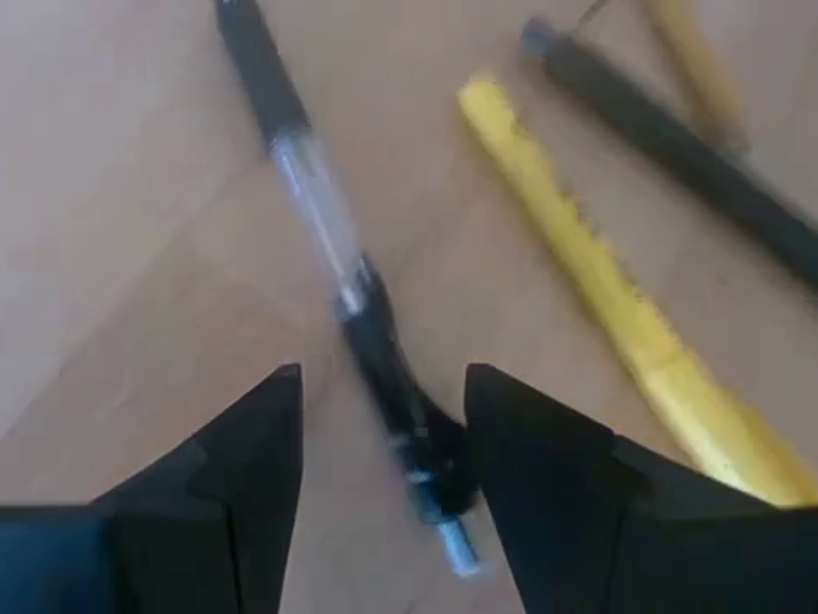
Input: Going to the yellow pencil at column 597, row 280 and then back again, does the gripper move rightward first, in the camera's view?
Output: yes
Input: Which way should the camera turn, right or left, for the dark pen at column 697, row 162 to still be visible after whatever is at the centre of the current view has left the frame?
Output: right
